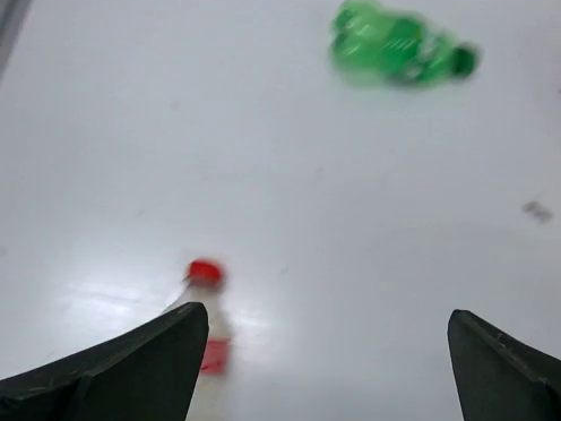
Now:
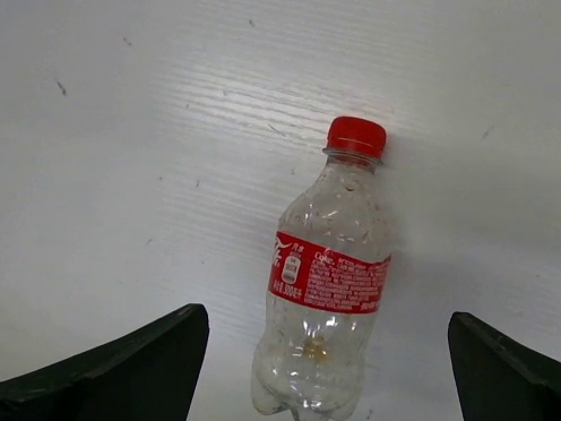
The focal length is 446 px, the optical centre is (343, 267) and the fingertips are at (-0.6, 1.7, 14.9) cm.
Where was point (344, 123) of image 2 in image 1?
[195, 264]
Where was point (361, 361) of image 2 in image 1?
[214, 410]
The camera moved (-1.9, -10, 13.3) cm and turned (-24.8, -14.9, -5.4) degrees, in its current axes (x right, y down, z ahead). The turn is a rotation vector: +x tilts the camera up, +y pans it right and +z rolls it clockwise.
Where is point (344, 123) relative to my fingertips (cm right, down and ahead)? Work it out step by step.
In image 1: (195, 264)
Lens distortion: small
Without the rotation = (195, 264) rotated by (24.8, 14.9, 5.4) degrees = (319, 52)
Disparity in y = 52 - 123 = -71 px
Pixels from centre = 52 - 267 = -215 px
Depth = (focal length · move down - pixels from centre · move ahead) / disparity = (446 · (-10) - (-215) · 13.3) / (-71) = (-4460 - (-2859.5)) / (-71) = -1600.5 / (-71) = 22.5 cm
Right of the camera = (x - centre x) · depth / focal length = (344 - 343) · 22.5 / 446 = 0.1 cm
Down from the camera = (y - centre y) · depth / focal length = (123 - 267) · 22.5 / 446 = -7.3 cm
From the fingertips = (right, down, depth) - fingertips = (0.1, -7.3, 22.5) - (-0.6, 1.7, 14.9) = (0.7, -9.0, 7.6) cm
Would closing now pinch that exact spot? no
